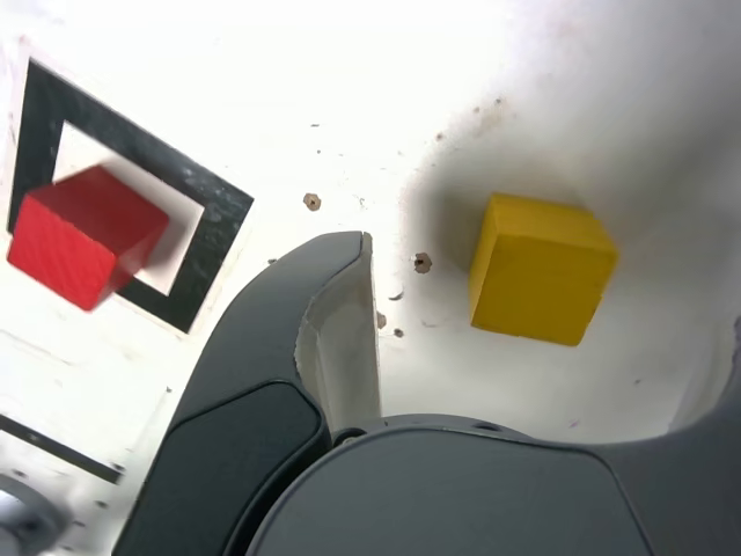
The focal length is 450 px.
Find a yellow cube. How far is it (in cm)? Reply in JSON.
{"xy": [540, 268], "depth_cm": 15.0}
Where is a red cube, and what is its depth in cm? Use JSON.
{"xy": [82, 235], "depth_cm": 17.6}
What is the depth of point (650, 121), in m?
0.158
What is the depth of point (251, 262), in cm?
21.8
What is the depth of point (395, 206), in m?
0.191
